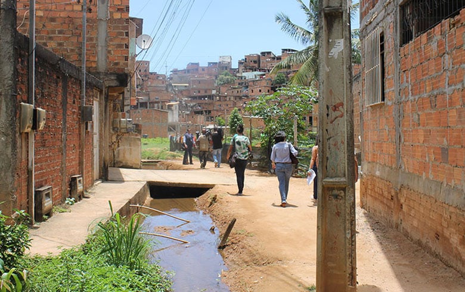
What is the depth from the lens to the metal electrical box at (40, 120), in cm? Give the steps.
Opposite edges: (40, 107), (38, 130)
True size parallel to the image plane: about 35.1 cm
Apparent size = sqrt((40 - 38)^2 + (130 - 107)^2) = 23 px
Focal length: about 430 px
Depth = focal length * true size / apparent size = 430 * 35.1 / 23 = 656.2 cm
